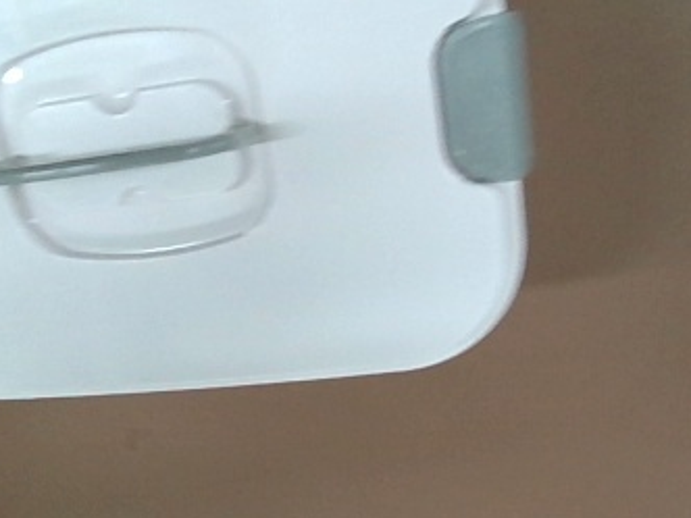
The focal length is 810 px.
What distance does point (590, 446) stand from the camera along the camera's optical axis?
0.54m

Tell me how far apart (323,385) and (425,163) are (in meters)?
0.26

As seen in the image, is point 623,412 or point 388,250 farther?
point 623,412

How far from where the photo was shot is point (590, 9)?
1.477 feet

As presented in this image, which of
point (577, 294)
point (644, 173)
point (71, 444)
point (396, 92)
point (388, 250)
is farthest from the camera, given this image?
point (71, 444)

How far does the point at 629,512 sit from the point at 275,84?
0.40 meters

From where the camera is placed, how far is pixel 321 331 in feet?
1.24

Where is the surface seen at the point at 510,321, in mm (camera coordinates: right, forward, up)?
(108, 520, -41)

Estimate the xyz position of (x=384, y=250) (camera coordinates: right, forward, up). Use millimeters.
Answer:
(17, 356, 3)

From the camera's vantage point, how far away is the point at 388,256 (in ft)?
1.17

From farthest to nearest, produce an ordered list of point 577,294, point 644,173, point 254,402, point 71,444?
1. point 71,444
2. point 254,402
3. point 577,294
4. point 644,173

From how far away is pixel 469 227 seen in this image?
0.34 m

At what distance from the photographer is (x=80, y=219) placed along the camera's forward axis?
0.38 metres

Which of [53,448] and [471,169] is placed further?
[53,448]

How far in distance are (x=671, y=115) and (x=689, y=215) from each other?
2.43 inches

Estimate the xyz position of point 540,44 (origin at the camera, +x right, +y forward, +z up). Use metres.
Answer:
(0.111, 0.461, 0.122)

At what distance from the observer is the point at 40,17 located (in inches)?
13.81

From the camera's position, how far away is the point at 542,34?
45.9 centimetres

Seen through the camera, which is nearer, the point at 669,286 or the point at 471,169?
the point at 471,169

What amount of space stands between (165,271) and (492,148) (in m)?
0.16

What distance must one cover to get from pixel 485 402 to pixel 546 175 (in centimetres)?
16.0

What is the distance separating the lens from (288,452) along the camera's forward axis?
1.905ft

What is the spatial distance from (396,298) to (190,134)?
116 mm
